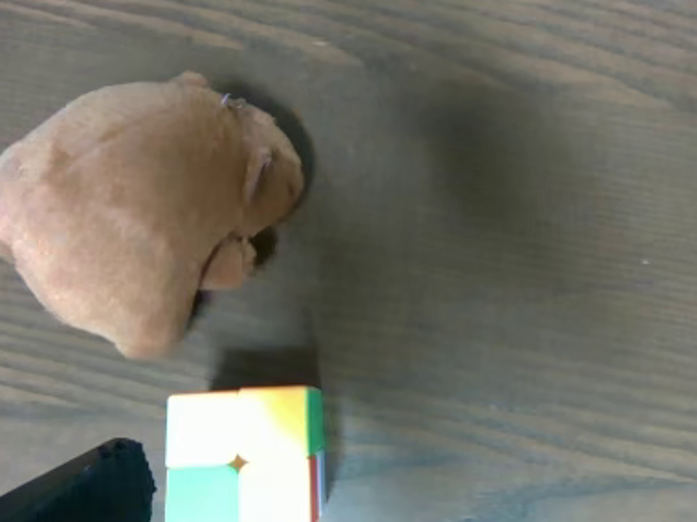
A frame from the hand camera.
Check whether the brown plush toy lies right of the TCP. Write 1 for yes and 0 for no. 0
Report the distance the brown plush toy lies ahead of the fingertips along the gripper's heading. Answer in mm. 111
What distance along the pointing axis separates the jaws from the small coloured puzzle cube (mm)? 88
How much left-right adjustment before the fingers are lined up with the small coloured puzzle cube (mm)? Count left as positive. +61
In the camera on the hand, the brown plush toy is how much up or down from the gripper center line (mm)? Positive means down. -6
